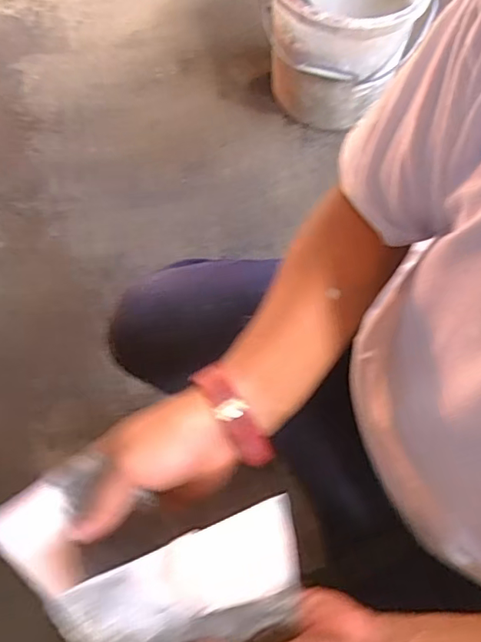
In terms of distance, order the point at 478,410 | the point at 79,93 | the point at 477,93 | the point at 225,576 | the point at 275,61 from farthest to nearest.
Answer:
the point at 79,93, the point at 275,61, the point at 225,576, the point at 478,410, the point at 477,93

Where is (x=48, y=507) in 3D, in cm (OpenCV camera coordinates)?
(-14.1, 13.7, 40.8)

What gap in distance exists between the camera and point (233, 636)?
0.362 m

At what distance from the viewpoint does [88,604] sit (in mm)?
346

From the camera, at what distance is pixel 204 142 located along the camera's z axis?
1.077 m

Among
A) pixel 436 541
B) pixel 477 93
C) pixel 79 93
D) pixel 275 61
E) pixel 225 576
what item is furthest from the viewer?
pixel 79 93

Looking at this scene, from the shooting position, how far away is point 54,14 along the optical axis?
3.976 ft

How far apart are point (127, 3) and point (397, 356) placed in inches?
46.64

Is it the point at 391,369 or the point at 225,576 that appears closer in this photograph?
the point at 225,576

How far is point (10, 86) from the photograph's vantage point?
1.110 metres

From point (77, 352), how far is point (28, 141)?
1.562ft

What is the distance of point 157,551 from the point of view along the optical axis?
34.8 centimetres

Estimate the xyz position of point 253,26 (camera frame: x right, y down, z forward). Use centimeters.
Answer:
(3.1, -68.7, 114.3)

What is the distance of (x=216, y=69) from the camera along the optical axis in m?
1.128

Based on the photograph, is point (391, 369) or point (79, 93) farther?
point (79, 93)

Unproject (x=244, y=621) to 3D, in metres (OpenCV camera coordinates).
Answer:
(0.004, 0.196, 0.361)

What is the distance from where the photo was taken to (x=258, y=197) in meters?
1.039

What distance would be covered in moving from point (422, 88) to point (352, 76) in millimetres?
673

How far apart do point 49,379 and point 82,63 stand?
0.706m

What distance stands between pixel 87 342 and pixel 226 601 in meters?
0.662

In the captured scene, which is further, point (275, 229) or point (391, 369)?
point (275, 229)

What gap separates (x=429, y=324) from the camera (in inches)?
14.52

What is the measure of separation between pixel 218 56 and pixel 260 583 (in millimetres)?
1104
